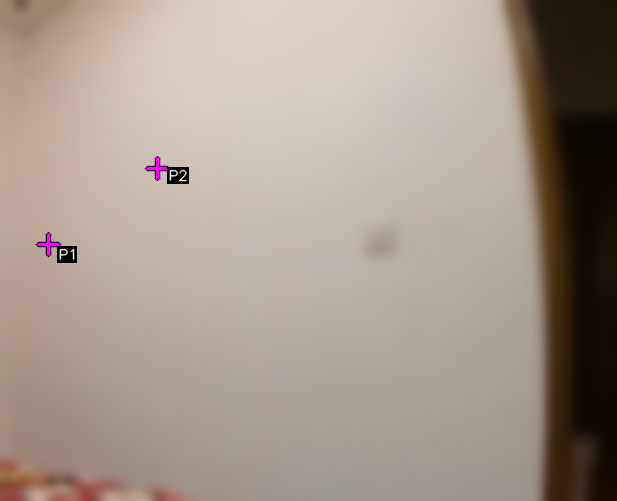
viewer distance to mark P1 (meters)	1.97
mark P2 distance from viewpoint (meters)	1.74
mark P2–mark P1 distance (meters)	0.69
